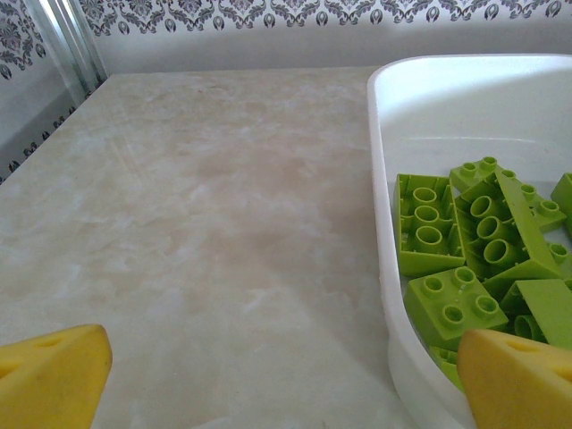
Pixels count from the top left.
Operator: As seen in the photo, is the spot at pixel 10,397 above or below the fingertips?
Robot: In the photo, the spot at pixel 10,397 is below the fingertips.
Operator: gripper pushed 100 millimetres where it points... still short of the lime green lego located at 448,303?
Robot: No.
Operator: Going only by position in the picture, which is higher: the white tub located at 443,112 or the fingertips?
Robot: In the picture, the white tub located at 443,112 appears higher than the fingertips.
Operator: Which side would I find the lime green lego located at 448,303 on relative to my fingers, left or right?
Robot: Right, as far as I can tell.
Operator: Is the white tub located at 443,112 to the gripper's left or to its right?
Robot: Looks like right.
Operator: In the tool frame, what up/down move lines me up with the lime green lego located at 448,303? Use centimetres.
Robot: Shift 3.3 centimetres down.
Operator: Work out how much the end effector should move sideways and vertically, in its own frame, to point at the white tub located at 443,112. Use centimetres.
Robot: It's 11.4 centimetres right and 3.0 centimetres up.
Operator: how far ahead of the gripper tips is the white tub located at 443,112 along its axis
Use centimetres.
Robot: Roughly 18.7 centimetres ahead of the tips.
